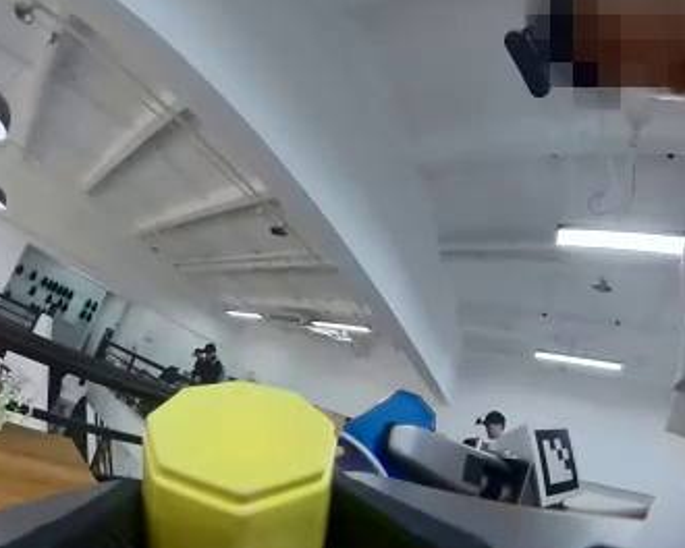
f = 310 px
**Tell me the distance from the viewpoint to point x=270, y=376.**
around 634.8 cm

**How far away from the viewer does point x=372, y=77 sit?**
around 246.8 cm

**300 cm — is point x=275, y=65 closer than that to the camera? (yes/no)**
yes

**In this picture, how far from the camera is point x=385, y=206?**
around 254.7 cm

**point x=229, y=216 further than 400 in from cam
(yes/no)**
no

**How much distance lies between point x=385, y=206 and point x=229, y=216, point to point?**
around 290.4 cm

